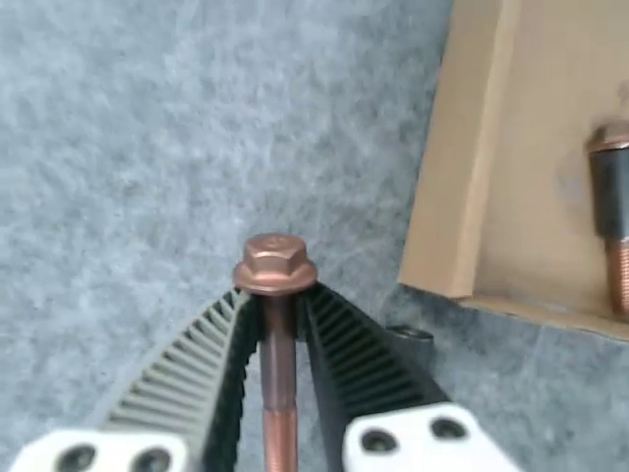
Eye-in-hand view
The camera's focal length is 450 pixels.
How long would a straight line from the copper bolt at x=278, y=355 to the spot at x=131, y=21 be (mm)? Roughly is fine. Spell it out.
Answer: one hundred twenty-two millimetres
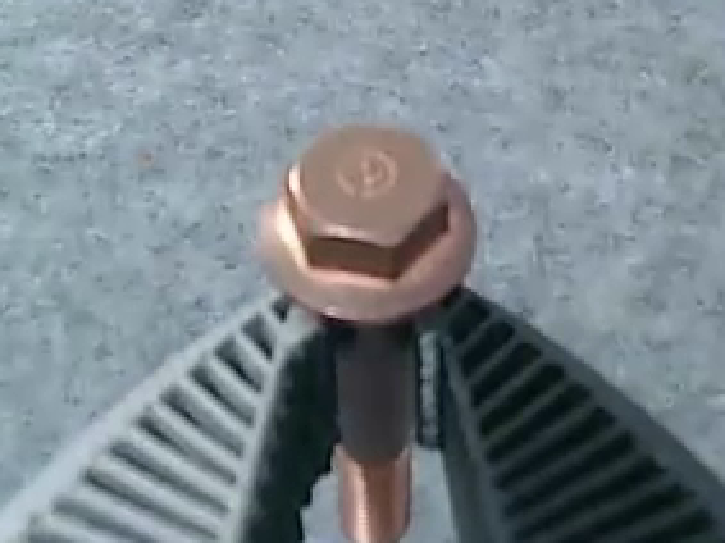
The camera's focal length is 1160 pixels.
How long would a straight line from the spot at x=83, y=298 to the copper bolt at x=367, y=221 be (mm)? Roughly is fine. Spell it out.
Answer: one hundred twenty millimetres
